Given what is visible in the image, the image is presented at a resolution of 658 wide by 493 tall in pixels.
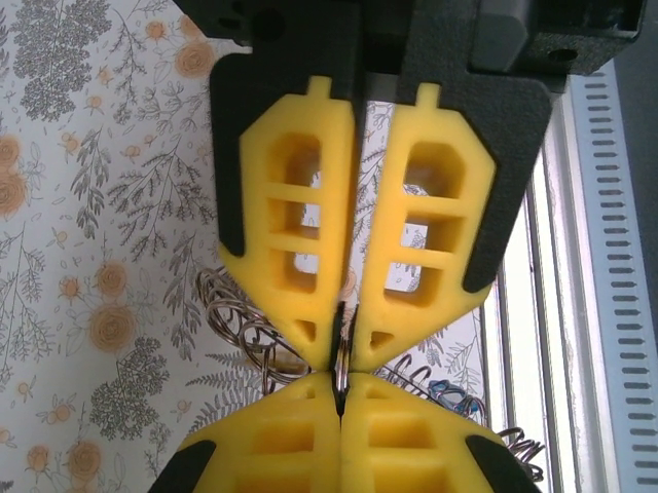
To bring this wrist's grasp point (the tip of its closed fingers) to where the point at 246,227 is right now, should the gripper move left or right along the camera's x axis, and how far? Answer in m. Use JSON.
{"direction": "left", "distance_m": 0.020}

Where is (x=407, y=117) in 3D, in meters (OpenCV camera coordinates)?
(0.013, -0.023, 0.071)

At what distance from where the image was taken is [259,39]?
7.3cm

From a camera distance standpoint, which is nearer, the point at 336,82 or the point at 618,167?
the point at 336,82

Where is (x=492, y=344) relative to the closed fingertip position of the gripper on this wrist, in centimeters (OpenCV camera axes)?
(12.5, 4.3, 22.1)

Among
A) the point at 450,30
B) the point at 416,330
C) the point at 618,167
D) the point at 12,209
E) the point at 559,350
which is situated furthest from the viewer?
the point at 12,209

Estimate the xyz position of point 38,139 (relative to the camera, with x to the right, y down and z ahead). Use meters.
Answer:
(-0.284, -0.104, 0.382)

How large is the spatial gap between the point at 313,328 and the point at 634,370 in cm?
32.5

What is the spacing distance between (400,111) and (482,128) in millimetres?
15

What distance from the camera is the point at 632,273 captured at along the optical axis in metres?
0.32

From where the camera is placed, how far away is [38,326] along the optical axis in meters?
0.35

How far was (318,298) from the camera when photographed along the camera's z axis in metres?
0.09

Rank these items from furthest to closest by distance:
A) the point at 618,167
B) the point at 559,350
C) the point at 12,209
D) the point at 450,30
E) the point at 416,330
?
1. the point at 12,209
2. the point at 618,167
3. the point at 559,350
4. the point at 416,330
5. the point at 450,30

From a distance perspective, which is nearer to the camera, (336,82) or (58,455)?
(336,82)

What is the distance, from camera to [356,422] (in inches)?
2.66

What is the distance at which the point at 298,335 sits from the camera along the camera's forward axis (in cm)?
9.1

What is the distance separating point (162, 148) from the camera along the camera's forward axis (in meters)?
0.37

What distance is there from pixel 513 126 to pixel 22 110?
1.570 ft

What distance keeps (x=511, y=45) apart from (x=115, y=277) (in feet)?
1.19

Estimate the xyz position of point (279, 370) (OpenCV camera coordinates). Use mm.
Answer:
(-41, 95, 310)

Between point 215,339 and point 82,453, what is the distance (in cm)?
14.0

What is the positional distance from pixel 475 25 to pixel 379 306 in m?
0.05

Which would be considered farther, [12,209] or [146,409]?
[12,209]

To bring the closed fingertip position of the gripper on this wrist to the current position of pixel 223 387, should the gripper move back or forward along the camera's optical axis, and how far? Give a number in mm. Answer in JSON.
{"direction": "forward", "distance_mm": 230}

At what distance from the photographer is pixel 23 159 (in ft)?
1.24

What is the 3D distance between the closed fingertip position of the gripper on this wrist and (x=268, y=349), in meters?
0.23

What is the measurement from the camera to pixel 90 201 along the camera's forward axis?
365 millimetres
